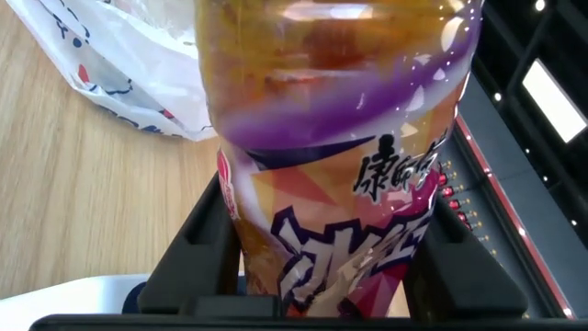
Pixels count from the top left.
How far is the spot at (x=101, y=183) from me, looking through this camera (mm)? 167 mm from the camera.
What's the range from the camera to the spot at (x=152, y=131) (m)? Around 0.226 m.
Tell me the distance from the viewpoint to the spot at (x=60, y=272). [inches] It's 5.2 in away.
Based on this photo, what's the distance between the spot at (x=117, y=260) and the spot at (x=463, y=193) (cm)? Close to 191.1 cm.
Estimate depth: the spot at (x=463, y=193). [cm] Its depth is about 173.4 cm.
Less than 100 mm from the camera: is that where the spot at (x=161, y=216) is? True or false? False
